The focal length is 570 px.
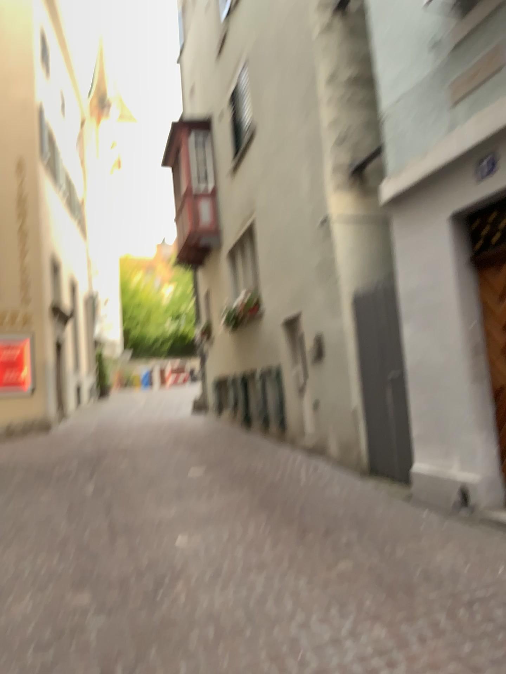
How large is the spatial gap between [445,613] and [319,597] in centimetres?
69

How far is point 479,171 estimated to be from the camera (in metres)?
4.27

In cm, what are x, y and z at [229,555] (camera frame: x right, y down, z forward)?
(-18, 157, 405)

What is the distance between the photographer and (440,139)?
4.55 meters

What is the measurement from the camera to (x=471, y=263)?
455cm

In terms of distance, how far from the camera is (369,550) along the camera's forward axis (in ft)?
12.8

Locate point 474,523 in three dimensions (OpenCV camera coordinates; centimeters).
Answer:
(166, 143, 429)

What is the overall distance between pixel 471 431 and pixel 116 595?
9.35 ft

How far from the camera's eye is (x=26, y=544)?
4.50 meters

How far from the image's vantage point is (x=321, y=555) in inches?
153

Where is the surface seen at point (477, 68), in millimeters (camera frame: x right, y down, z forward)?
(1654, -1979, 4219)

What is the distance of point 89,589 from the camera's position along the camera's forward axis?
363cm

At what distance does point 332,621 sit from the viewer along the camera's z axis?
296 cm

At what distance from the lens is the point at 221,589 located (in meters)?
3.49
